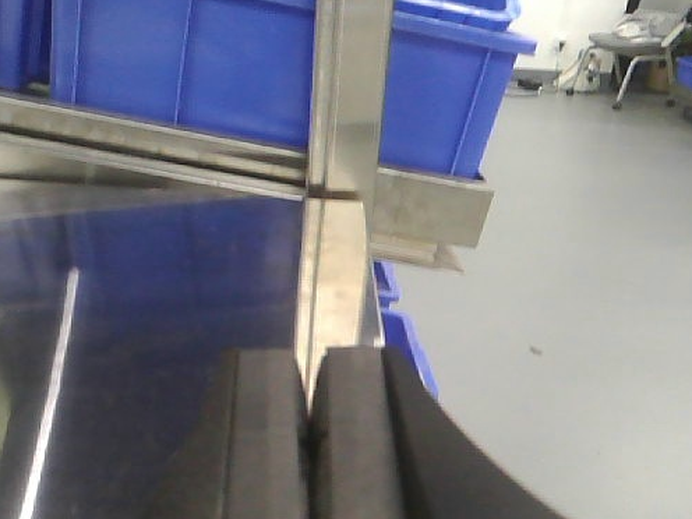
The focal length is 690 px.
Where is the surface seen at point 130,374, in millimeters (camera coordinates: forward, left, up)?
(371, 115, -62)

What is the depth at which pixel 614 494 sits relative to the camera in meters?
1.327

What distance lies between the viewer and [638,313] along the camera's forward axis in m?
1.937

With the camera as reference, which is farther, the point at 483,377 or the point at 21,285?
the point at 483,377

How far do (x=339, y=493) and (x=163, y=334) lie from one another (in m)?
0.339

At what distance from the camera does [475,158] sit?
0.697m

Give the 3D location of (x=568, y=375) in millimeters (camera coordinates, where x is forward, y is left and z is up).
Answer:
(1621, -500, -261)

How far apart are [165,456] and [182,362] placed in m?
0.070

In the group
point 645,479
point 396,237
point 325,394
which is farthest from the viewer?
point 645,479

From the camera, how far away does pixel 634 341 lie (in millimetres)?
1788

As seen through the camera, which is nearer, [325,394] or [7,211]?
[325,394]

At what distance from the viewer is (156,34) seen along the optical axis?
24.97 inches

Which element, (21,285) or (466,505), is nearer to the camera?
(466,505)

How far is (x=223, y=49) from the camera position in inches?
25.35

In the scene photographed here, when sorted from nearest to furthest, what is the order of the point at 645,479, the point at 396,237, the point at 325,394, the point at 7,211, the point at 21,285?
the point at 325,394 → the point at 21,285 → the point at 7,211 → the point at 396,237 → the point at 645,479

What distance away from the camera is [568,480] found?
1.358 m

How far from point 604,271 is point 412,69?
1648 millimetres

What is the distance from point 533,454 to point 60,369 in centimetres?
119.8

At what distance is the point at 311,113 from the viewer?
61.3cm

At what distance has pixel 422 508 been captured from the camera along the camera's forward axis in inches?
3.13

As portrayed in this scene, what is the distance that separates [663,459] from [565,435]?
180 mm

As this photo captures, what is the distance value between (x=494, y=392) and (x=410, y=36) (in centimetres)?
107.1

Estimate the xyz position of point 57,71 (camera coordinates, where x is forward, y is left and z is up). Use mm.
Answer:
(642, 276, 180)
